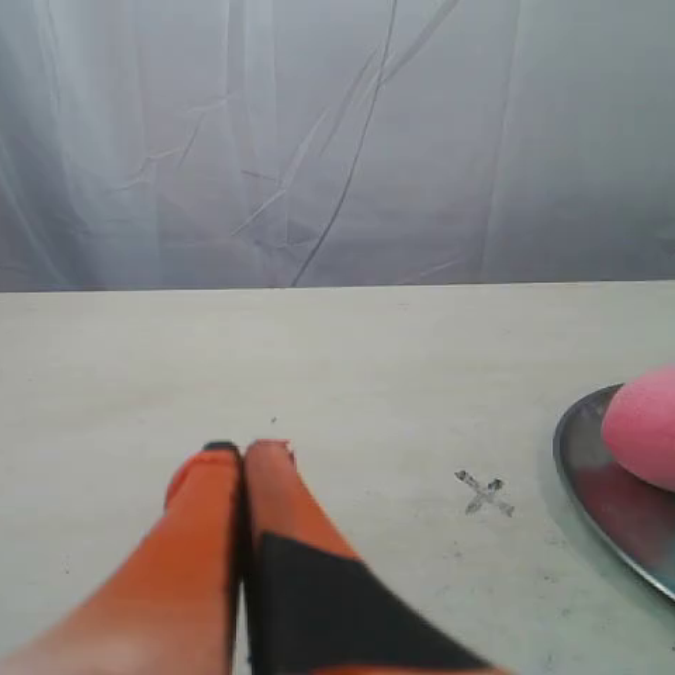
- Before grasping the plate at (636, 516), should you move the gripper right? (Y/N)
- Y
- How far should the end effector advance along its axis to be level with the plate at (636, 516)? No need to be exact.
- 23 centimeters
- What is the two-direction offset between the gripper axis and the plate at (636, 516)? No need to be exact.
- right: 23 centimeters; down: 18 centimeters
